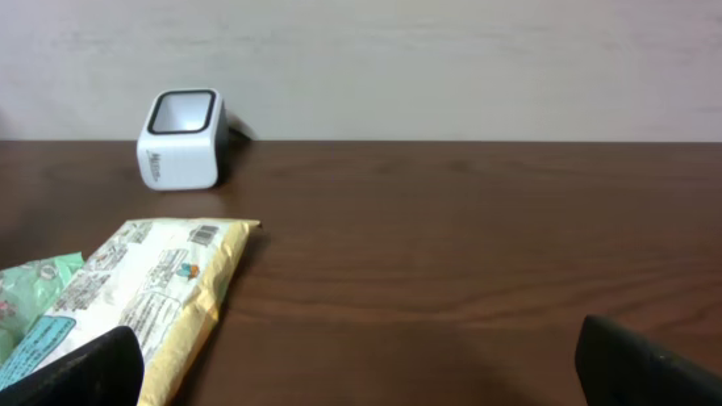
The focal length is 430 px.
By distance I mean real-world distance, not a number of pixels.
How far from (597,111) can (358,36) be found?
32.4 cm

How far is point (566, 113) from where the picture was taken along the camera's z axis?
56.2cm

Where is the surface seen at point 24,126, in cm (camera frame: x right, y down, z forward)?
(-49.7, -11.3, 61.3)

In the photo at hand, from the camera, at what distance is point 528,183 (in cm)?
48.7

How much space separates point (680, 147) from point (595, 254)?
0.306 meters

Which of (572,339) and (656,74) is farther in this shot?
(656,74)

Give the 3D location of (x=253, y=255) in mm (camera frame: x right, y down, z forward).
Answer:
(-98, 48, 385)

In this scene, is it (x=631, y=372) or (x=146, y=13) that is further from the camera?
(x=146, y=13)

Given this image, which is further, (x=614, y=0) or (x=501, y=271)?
(x=614, y=0)

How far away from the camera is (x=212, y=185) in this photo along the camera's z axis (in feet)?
1.616

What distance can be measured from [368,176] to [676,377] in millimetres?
446

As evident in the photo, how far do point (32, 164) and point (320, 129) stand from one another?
15.32 inches

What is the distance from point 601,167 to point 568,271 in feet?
0.730

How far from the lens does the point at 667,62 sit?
522 millimetres

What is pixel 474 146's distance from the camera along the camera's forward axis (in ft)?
1.888

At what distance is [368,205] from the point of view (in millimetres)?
455

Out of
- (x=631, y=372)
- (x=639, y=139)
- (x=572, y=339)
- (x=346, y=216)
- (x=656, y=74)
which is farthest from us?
(x=639, y=139)

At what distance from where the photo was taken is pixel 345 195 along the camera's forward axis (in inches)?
18.60

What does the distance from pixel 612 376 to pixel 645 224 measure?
1.312 feet

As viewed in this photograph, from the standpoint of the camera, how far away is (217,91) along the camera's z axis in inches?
22.48

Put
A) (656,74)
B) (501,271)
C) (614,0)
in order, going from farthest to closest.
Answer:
(656,74)
(614,0)
(501,271)

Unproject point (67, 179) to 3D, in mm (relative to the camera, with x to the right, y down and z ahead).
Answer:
(-365, -29, 519)

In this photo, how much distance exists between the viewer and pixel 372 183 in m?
0.495
